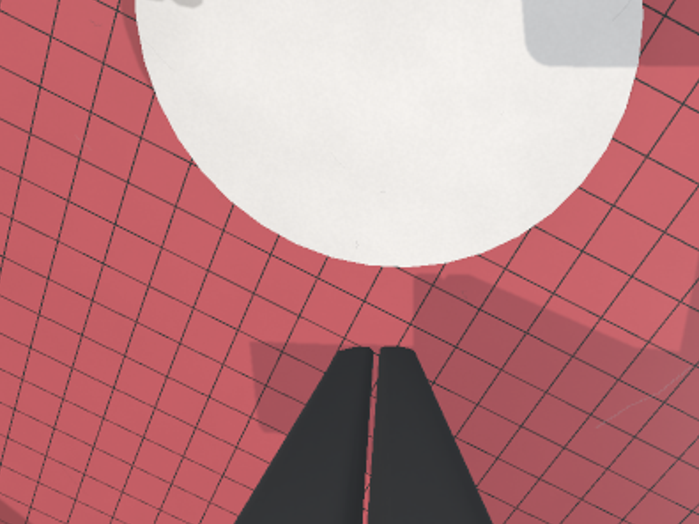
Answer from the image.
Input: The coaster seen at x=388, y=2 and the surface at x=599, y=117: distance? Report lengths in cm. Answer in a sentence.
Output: As the crow flies, the coaster seen at x=388, y=2 to the surface at x=599, y=117 is 4.5 cm.
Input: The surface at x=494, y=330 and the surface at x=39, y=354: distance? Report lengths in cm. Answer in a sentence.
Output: As the crow flies, the surface at x=494, y=330 to the surface at x=39, y=354 is 12.0 cm.
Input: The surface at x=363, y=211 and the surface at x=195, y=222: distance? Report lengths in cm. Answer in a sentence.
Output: As the crow flies, the surface at x=363, y=211 to the surface at x=195, y=222 is 4.1 cm.
